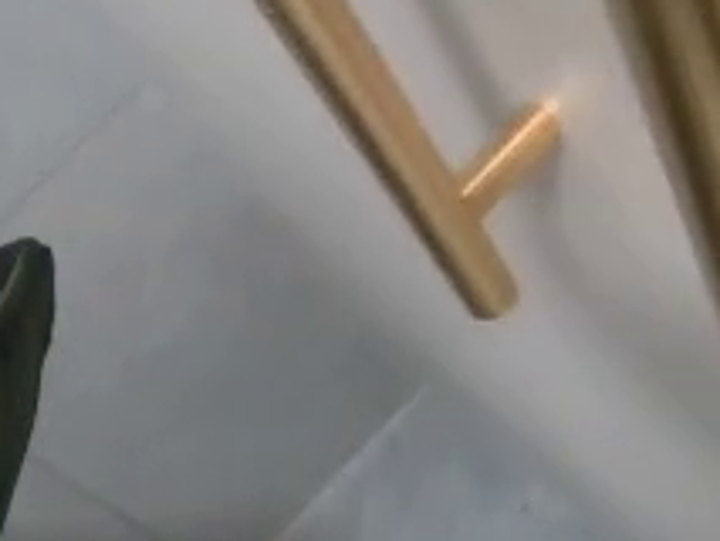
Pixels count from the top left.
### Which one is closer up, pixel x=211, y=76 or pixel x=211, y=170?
Pixel x=211, y=76

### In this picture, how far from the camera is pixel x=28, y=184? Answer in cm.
59.8 centimetres

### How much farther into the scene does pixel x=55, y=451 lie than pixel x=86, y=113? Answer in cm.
10.8 centimetres

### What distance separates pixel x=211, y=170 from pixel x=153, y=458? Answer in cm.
21.6 centimetres

